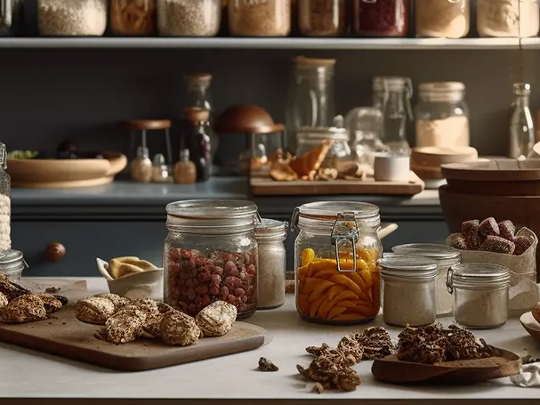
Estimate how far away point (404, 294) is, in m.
1.888
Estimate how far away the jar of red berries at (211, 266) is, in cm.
191.9
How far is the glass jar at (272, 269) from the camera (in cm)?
204.9
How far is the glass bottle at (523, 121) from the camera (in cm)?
350.2
